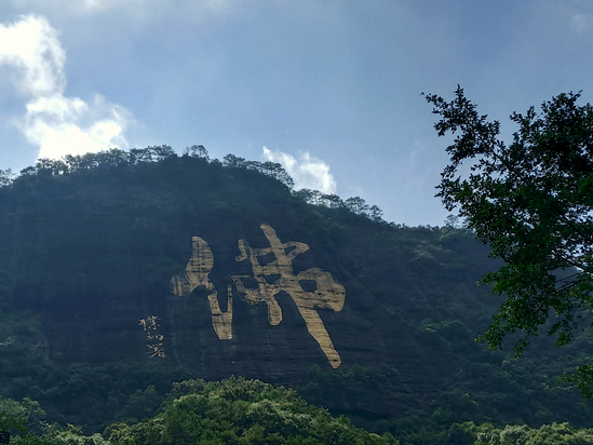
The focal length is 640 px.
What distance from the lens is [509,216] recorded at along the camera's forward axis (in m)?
15.1

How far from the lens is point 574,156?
607 inches

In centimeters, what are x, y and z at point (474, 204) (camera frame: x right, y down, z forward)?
(428, -38, 1580)

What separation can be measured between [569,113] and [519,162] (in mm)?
1536

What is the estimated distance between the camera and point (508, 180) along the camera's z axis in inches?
637

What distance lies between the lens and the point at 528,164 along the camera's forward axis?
1621 centimetres

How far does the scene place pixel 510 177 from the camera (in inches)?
644

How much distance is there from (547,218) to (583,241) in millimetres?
1103

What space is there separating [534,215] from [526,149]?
1876mm

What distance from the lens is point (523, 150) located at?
16.3 m

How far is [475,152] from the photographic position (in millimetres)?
16757

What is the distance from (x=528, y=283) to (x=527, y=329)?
145cm

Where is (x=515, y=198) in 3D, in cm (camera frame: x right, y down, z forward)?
(493, -50, 1484)

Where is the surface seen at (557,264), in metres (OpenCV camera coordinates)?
(5.93, 0.99, 14.83)

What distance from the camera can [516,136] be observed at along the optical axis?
1640 cm

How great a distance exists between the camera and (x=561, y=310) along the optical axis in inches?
581
